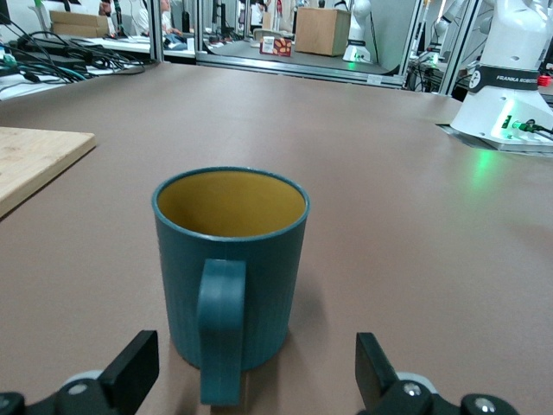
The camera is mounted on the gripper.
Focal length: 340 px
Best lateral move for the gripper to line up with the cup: left.
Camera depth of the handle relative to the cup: closer.
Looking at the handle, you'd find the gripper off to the right in this shot.
